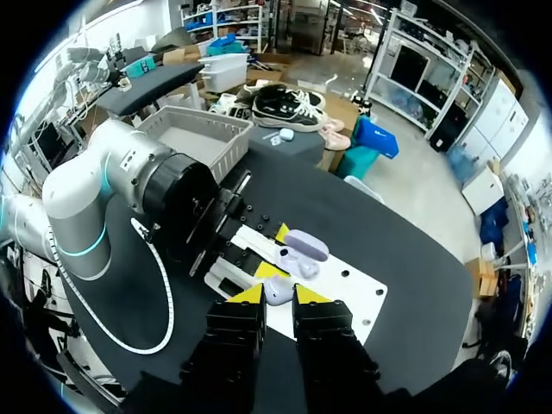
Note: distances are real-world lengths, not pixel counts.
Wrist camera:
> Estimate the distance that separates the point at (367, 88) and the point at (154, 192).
123.9 inches.
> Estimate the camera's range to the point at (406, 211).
51.9 inches.
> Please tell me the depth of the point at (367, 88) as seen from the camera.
81.5 inches.
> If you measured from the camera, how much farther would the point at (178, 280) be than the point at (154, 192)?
6.3 inches.
